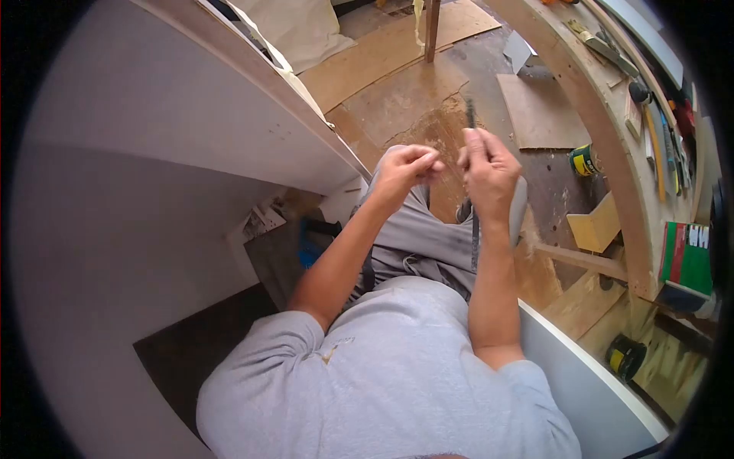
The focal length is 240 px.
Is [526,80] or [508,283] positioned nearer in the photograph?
[508,283]

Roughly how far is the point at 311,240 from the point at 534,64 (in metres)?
1.628

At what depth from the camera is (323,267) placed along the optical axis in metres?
0.419

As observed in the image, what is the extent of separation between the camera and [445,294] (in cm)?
45.9

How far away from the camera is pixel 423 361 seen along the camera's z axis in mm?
250

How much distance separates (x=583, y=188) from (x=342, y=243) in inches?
52.47

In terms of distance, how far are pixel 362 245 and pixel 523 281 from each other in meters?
1.018

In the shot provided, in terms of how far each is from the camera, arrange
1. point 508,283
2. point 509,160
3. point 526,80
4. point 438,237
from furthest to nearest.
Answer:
1. point 526,80
2. point 438,237
3. point 508,283
4. point 509,160

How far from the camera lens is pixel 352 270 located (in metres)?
0.427

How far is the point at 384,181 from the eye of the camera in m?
0.386

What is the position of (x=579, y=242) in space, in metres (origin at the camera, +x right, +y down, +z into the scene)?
(1.153, 0.029, 0.897)

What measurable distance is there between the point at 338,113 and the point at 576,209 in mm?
1417

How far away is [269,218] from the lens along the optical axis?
748 mm

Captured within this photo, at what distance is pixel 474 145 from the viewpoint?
29.0 cm

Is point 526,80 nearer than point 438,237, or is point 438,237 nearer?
point 438,237

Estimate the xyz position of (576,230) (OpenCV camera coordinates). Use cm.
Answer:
(110.9, -3.6, 88.7)

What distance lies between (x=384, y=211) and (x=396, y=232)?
180 mm

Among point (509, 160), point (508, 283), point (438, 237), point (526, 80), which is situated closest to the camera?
point (509, 160)

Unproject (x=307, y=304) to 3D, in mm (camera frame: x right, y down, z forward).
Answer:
(-111, 122, 406)

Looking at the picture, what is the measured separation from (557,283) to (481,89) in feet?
3.780

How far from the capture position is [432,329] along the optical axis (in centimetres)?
32.5

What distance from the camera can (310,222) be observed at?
0.719 m
